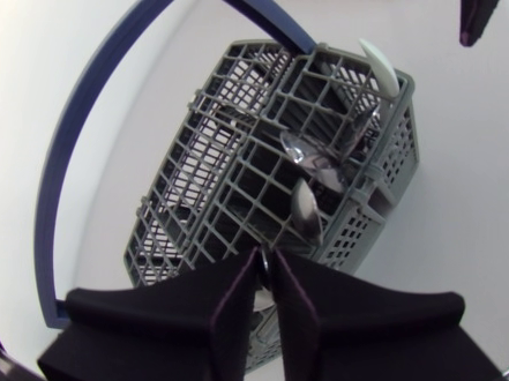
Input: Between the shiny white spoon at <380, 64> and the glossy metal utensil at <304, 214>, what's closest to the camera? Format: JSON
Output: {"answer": "shiny white spoon"}
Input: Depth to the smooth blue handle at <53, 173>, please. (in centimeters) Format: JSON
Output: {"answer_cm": 8}
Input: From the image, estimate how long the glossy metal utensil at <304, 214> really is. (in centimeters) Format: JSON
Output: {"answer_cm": 3}
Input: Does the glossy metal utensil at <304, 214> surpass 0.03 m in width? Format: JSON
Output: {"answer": false}
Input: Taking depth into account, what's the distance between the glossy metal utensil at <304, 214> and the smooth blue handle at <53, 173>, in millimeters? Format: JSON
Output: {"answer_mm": 108}
